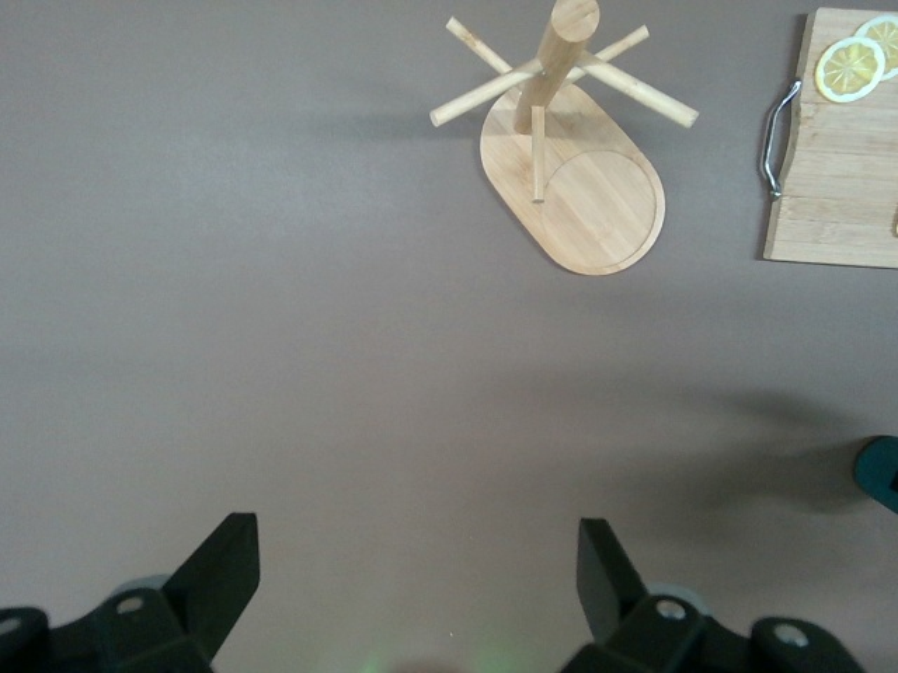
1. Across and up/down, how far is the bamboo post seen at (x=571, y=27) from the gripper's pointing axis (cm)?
Shift 7.2 cm to the right and 21.5 cm up.
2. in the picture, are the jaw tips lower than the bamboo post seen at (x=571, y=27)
Yes.
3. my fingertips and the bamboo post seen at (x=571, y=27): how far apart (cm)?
Looks like 26.5 cm.
